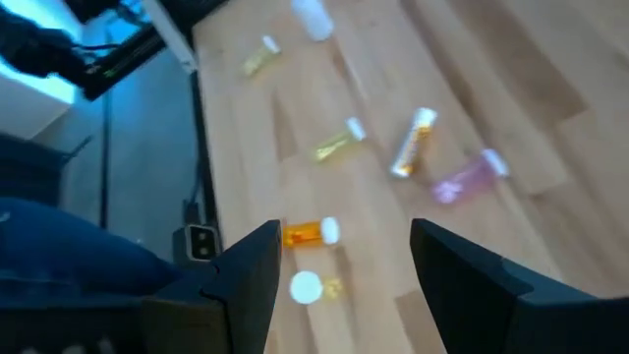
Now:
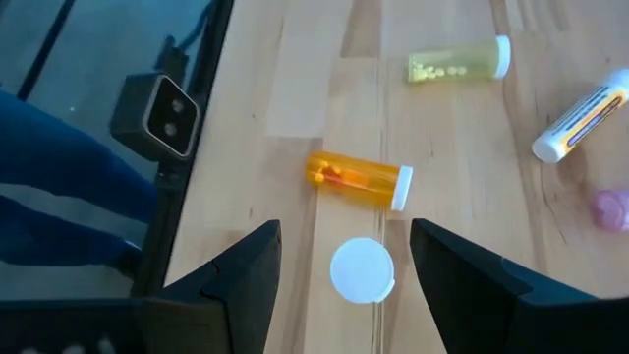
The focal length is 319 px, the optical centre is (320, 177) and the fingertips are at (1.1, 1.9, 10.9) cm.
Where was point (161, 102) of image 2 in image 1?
[194, 238]
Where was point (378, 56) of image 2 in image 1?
[298, 152]
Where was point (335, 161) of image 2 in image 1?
[295, 228]
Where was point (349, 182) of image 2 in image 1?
[305, 237]
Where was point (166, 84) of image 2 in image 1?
[193, 228]
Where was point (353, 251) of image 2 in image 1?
[308, 277]
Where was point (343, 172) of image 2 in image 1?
[300, 233]
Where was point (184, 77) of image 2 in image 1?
[200, 216]
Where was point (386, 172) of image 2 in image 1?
[319, 225]
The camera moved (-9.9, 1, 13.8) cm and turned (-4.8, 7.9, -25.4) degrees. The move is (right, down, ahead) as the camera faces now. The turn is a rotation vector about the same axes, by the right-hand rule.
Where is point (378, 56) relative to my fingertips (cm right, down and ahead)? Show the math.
Match in image 1: (298, 152)
Lens distortion: small
Without the rotation = (298, 152) rotated by (4.8, -7.9, 25.4) degrees = (273, 108)
Shift in x = 273 - 378 = -105 px
Pixels from centre = 273 - 320 = -47 px
Depth = (focal length * move right - pixels from centre * move ahead) / shift = (319 * (-9.9) - (-47) * 13.8) / (-105) = (-3158.1 - (-648.6)) / (-105) = -2509.5 / (-105) = 23.9 cm
Right of the camera = (x - centre x) * depth / focal length = (378 - 320) * 23.9 / 319 = 4.3 cm
Down from the camera = (y - centre y) * depth / focal length = (56 - 177) * 23.9 / 319 = -9.1 cm
Offset = (right, down, depth) - fingertips = (4.3, -9.1, 23.9) - (1.1, 1.9, 10.9) = (3.2, -11.0, 13.0) cm
Between the fingers? no
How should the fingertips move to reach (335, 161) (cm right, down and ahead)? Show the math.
Match in image 1: (295, 228)
Lens distortion: small
Without the rotation = (295, 228) rotated by (4.8, -7.9, 25.4) degrees = (238, 177)
Shift in x = 238 - 335 = -97 px
Pixels from centre = 238 - 320 = -82 px
Depth = (focal length * move right - pixels from centre * move ahead) / shift = (319 * (-9.9) - (-82) * 13.8) / (-97) = (-3158.1 - (-1131.6)) / (-97) = -2026.5 / (-97) = 20.9 cm
Right of the camera = (x - centre x) * depth / focal length = (335 - 320) * 20.9 / 319 = 1.0 cm
Down from the camera = (y - centre y) * depth / focal length = (161 - 177) * 20.9 / 319 = -1.0 cm
Offset = (right, down, depth) - fingertips = (1.0, -1.0, 20.9) - (1.1, 1.9, 10.9) = (-0.1, -2.9, 10.0) cm
Between the fingers? no
